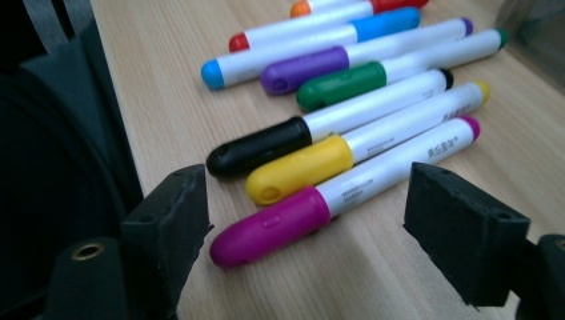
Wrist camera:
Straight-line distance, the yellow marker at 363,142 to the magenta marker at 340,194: 2.8 centimetres.
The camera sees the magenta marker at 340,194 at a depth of 11.6 centimetres.
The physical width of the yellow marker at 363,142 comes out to 1.4 centimetres.
